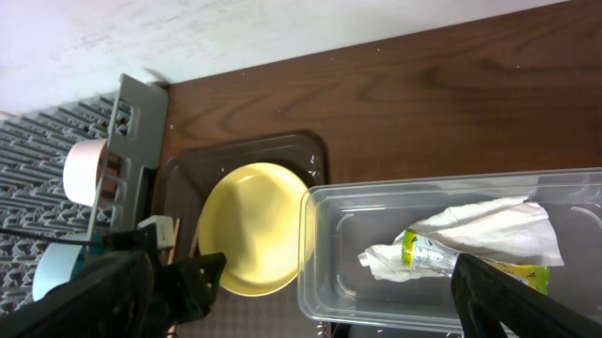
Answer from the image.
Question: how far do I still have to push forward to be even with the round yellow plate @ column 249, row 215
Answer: 0.313 m

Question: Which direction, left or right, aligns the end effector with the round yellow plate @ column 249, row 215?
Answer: Left

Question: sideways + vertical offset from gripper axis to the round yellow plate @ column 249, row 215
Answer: 0.075 m left; 0.183 m down

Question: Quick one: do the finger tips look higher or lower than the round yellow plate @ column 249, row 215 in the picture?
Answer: Lower

